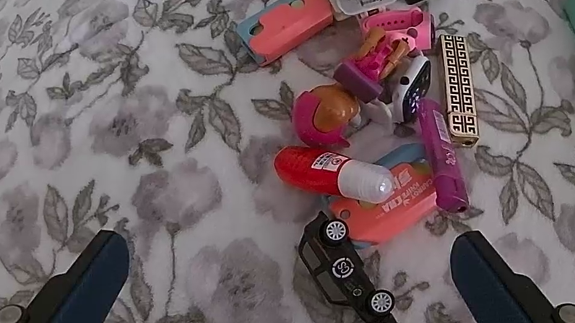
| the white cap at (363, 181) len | 1.1 in. |
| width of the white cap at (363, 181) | 0.7 in. |
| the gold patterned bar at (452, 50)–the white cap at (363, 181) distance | 5.0 in. |
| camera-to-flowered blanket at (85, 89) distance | 11.8 in. |
